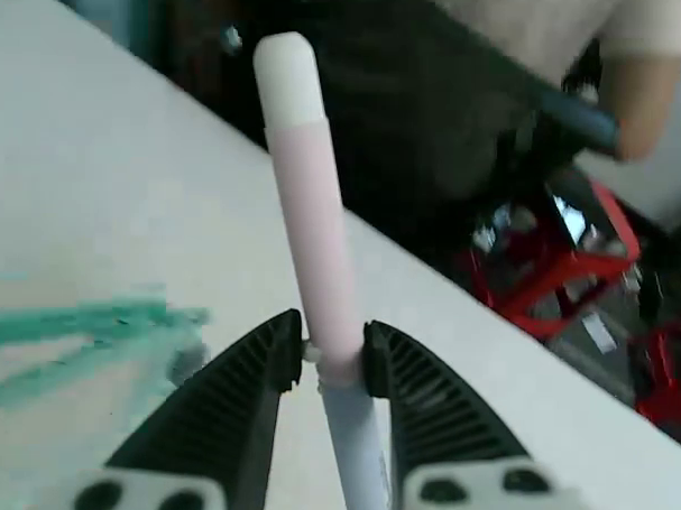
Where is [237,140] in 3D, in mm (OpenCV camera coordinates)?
(-108, -120, 533)

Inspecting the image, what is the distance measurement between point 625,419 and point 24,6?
0.756m

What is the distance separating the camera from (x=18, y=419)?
333 millimetres

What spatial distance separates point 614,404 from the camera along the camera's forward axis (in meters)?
0.546

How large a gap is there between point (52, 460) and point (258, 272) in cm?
20.6

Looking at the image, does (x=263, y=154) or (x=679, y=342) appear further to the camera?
(x=679, y=342)

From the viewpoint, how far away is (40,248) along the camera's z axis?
1.305 feet

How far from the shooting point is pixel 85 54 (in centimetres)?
51.0

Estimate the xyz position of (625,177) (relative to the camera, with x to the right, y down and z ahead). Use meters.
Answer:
(1.113, -0.303, 1.946)

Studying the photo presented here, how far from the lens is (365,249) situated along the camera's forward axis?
1.727 ft

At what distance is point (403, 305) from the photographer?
507 mm

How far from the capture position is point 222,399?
0.097 meters

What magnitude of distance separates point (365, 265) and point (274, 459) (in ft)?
0.687

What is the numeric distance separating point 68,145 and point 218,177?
128 millimetres

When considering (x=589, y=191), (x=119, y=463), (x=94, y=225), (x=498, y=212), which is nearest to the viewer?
(x=119, y=463)

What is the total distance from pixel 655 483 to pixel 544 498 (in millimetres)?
561

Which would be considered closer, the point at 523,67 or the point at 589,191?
the point at 523,67

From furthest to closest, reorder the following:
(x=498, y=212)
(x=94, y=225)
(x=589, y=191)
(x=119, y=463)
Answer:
(x=589, y=191)
(x=498, y=212)
(x=94, y=225)
(x=119, y=463)

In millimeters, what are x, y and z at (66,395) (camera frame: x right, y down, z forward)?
(-185, 95, 351)

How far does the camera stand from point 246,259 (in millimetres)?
464

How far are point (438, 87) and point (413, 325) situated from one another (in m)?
0.266

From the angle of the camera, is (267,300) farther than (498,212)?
No

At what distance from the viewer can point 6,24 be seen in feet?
1.612
